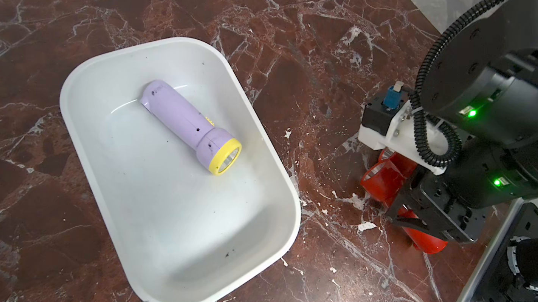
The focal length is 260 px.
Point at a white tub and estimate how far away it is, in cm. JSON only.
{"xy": [198, 228], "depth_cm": 28.8}
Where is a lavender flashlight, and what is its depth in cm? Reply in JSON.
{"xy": [213, 143], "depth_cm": 27.3}
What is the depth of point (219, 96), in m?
0.320
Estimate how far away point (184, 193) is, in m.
0.295
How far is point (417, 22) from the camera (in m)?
0.498
